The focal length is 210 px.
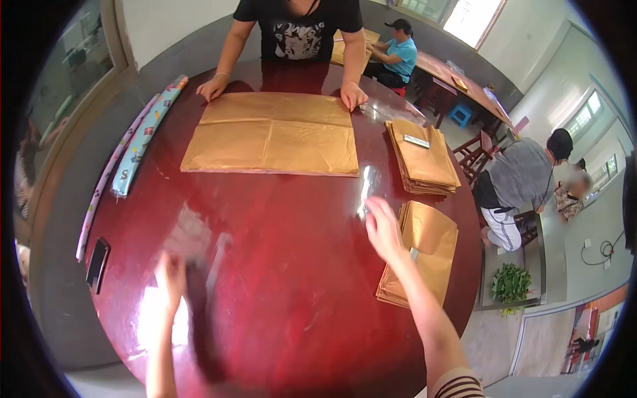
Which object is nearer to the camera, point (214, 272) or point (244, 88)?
point (214, 272)

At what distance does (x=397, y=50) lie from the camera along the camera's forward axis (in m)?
1.503

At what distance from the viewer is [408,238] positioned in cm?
48.5

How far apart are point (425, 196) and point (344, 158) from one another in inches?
11.34

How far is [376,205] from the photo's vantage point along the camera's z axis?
1.378 feet

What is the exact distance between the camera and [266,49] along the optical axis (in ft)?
2.402

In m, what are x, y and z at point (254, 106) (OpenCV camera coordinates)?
(-0.237, -0.309, 0.583)

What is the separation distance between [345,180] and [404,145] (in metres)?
0.232

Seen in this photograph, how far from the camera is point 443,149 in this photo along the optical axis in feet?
1.942

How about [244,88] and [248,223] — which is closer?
[248,223]

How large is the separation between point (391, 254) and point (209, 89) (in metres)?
0.767

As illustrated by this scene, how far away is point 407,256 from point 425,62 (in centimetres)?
270.3

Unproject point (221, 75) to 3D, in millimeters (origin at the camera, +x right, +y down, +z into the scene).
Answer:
(-390, -465, 575)

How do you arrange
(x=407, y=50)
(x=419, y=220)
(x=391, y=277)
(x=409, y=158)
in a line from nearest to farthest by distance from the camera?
(x=391, y=277), (x=419, y=220), (x=409, y=158), (x=407, y=50)

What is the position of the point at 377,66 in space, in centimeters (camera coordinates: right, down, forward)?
(59.2, -161.0, 198.4)

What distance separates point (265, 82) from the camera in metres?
0.841

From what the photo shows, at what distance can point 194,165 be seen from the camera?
0.464 m

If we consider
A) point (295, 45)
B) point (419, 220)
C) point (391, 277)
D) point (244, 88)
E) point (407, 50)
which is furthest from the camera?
point (407, 50)

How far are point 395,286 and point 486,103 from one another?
2.974 metres

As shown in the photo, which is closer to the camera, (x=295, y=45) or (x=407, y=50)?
(x=295, y=45)

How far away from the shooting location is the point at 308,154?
0.541 metres

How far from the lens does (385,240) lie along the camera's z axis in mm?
384

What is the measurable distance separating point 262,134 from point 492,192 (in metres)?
1.197
